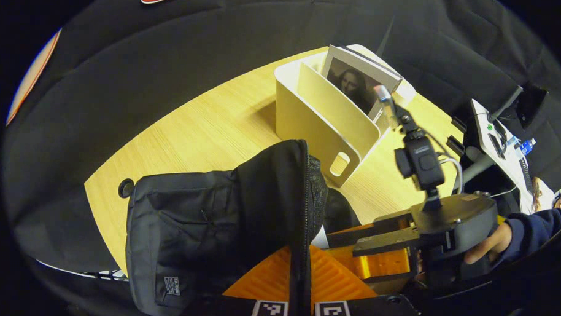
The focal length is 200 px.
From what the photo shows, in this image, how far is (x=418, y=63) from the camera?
82.3 cm

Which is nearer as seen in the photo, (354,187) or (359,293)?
(359,293)

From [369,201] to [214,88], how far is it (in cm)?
60.2

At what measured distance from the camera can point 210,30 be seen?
1.254ft

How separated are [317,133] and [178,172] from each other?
0.340 m

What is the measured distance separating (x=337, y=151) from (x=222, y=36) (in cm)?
46.6

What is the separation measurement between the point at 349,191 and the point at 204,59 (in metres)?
0.556

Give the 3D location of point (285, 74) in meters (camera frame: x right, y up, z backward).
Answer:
(0.009, 0.203, -0.387)

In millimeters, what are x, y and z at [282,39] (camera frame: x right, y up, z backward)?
(-1, 473, -570)

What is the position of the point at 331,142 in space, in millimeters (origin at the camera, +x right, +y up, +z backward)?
(96, 34, -366)

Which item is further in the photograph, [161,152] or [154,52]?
[161,152]

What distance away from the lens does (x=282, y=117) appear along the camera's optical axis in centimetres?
44.5

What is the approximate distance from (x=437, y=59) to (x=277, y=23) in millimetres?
950

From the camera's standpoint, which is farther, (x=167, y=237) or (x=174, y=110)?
(x=174, y=110)

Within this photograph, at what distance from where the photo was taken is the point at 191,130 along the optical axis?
1.654 feet

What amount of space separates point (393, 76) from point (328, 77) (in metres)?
0.168

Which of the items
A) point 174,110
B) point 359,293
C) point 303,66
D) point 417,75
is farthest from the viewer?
point 417,75

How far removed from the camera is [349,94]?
0.424 metres

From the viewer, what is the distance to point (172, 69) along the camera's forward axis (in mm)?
408

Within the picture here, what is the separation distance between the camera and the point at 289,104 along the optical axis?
0.389 metres

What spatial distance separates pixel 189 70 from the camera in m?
0.457

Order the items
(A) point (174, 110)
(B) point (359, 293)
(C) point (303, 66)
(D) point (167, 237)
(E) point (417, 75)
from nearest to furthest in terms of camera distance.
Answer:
1. (B) point (359, 293)
2. (D) point (167, 237)
3. (C) point (303, 66)
4. (A) point (174, 110)
5. (E) point (417, 75)

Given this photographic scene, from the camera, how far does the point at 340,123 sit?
0.428 metres
